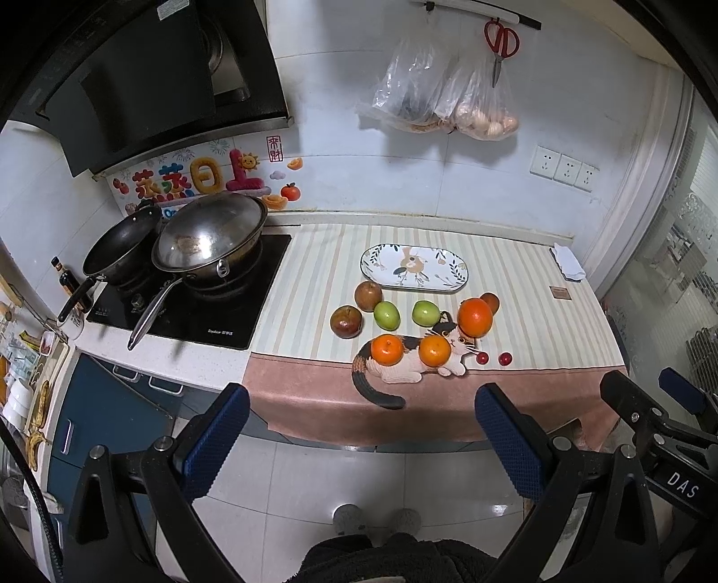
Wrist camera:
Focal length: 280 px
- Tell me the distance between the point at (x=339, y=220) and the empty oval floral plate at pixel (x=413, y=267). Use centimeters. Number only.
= 29.5
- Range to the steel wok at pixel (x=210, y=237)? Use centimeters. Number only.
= 53.3
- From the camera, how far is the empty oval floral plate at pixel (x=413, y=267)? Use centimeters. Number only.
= 70.8
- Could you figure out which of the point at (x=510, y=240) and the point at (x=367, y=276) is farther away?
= point at (x=510, y=240)
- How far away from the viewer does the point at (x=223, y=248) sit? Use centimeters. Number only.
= 53.7
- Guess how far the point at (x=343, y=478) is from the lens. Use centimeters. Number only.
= 102.2
